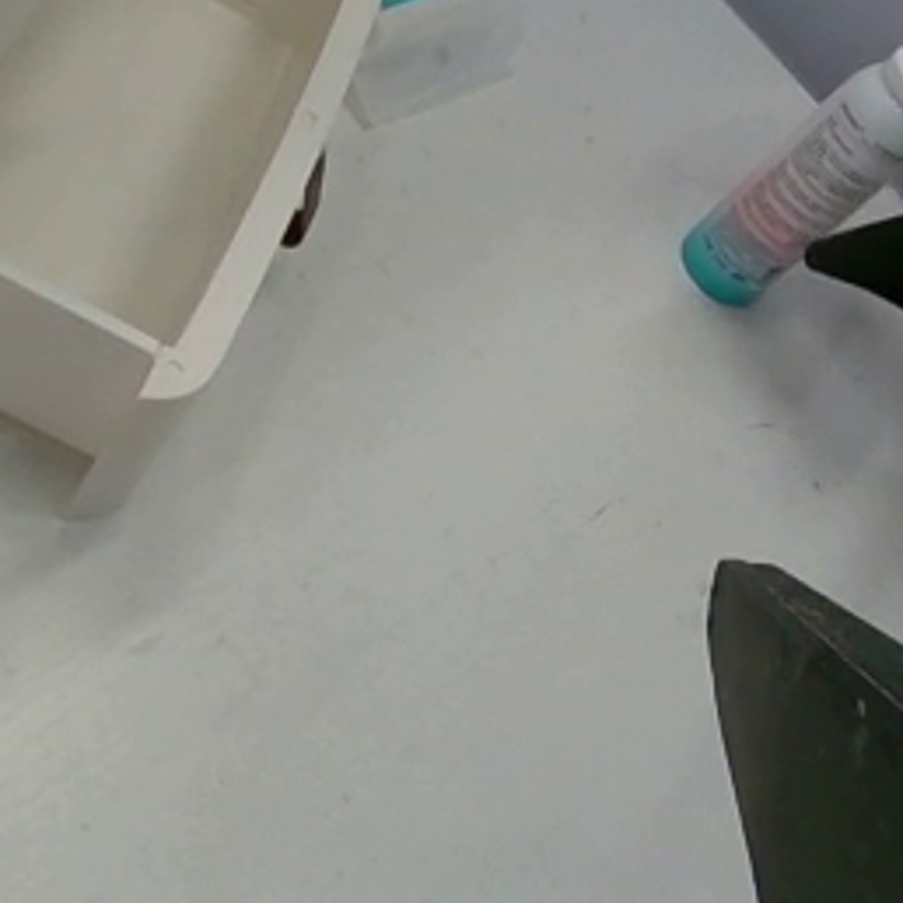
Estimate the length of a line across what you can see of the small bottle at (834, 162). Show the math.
True size ≈ 4.2 cm
Opposite edges: (801, 129), (870, 199)
Size in pixels = √((870 - 801)² + (199 - 129)²) = 98 px
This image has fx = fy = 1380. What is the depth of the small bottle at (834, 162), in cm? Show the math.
Distance = focal length · true size / size in pixels = 1380 · 4.2 / 98 = 59.1 cm
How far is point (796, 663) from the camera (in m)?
0.120
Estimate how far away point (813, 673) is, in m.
0.114
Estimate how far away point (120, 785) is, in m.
0.398
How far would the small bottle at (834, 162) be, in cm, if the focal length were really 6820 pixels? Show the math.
Distance = focal length · true size / size in pixels = 6820 · 4.2 / 98 = 292.3 cm
